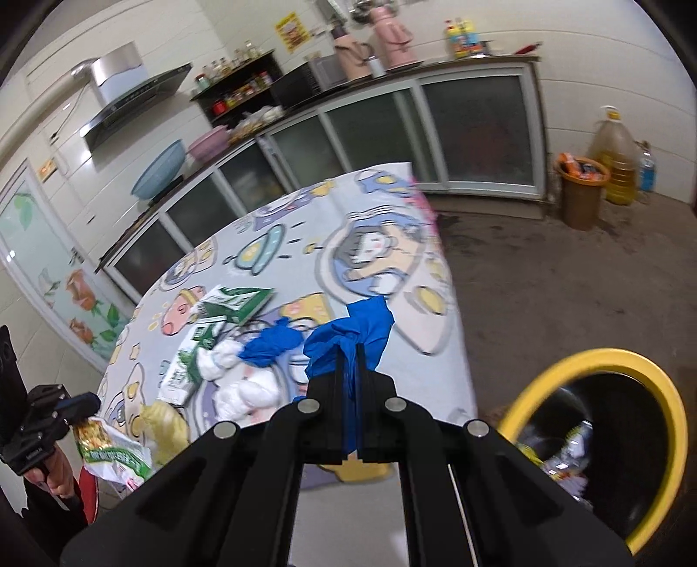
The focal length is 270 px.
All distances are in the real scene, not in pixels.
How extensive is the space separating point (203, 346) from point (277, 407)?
0.591 feet

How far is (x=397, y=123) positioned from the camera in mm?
1076

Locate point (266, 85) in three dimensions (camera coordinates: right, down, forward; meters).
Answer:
(-0.724, -1.740, 1.801)

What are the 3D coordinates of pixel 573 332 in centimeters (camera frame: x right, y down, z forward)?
(71.7, 15.5, 61.8)

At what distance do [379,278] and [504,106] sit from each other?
3.149 feet

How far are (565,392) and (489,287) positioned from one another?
2.456ft

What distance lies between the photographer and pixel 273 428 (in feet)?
0.221

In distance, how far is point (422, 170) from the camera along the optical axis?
121.3 cm

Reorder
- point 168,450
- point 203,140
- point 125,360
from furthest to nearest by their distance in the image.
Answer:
point 203,140
point 125,360
point 168,450

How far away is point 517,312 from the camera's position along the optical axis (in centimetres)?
77.1

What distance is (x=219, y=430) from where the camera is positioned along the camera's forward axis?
6.3 centimetres

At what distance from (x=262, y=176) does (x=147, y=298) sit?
4.787ft

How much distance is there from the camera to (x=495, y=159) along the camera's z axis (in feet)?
3.095

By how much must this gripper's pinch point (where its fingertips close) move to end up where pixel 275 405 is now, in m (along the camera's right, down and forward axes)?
(-0.083, 0.101, 0.143)

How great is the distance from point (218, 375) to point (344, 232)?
309 millimetres

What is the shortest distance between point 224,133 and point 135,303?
135.7cm

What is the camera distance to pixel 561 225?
0.914 m

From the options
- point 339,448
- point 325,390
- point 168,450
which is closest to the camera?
point 339,448

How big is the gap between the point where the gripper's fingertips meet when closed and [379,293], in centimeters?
20.2

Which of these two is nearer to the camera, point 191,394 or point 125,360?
point 191,394

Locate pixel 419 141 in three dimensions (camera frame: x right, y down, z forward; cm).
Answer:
(32.9, -65.8, 109.2)

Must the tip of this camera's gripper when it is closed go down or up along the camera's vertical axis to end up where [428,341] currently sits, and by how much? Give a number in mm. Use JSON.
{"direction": "down", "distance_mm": 24}

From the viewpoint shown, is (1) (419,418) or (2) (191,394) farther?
(2) (191,394)

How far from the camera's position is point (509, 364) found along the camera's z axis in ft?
2.201

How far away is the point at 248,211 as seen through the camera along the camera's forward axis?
1.819 meters

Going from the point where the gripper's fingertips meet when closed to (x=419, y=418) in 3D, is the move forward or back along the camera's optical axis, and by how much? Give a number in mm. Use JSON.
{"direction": "back", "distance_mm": 57}
